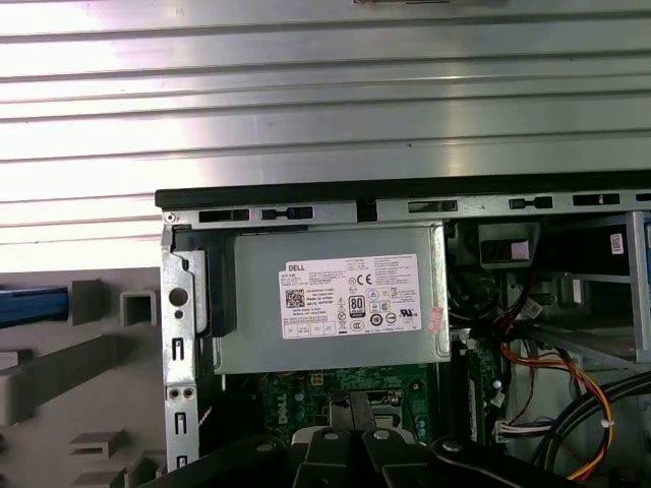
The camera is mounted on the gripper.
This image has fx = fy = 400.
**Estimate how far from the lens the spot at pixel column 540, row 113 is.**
Around 0.391 m.

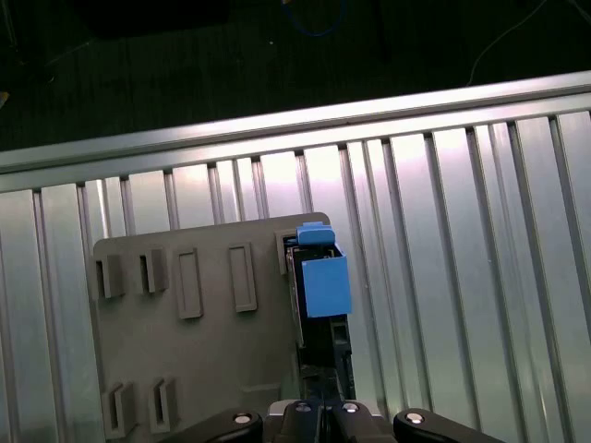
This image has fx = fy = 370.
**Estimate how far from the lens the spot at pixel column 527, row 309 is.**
Around 0.326 m.

